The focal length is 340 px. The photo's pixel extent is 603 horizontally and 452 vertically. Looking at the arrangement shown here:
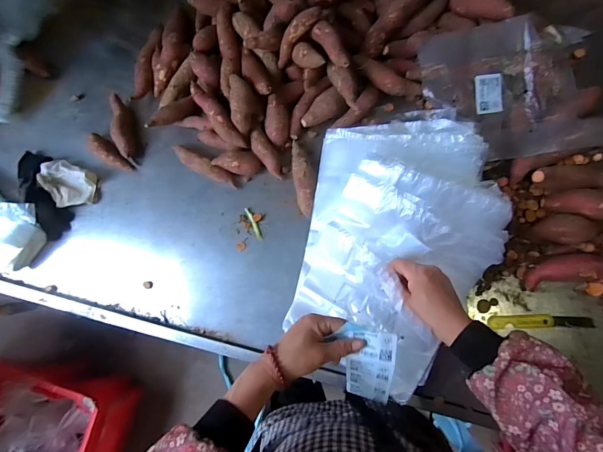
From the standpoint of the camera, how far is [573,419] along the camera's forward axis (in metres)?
0.303

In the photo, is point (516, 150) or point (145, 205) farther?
point (145, 205)

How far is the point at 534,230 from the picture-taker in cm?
52.3

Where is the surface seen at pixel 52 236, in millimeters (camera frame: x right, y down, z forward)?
(-468, 20, 639)

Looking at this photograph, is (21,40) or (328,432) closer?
(328,432)

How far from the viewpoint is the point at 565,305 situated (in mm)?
517

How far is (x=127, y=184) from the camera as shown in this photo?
635 mm

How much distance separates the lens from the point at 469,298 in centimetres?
53.5

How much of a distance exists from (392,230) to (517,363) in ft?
0.690

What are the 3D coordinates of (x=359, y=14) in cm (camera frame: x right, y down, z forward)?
(10.3, -37.4, 60.1)

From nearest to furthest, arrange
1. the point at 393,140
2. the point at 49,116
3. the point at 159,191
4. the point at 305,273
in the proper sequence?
the point at 393,140
the point at 305,273
the point at 159,191
the point at 49,116

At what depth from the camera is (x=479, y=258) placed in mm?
429

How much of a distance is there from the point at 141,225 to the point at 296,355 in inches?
15.33

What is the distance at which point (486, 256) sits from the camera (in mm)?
421

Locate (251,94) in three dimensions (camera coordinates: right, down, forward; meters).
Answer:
(-0.085, -0.224, 0.580)

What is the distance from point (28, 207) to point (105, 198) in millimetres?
118

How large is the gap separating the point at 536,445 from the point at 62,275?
75.1 centimetres

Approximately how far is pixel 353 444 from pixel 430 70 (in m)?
0.550

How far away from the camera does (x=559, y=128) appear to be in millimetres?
519

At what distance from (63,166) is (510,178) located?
2.564 ft

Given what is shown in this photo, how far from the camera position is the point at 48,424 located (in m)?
1.097

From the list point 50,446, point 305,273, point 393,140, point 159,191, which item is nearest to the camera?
point 393,140

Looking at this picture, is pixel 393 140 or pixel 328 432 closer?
pixel 328 432
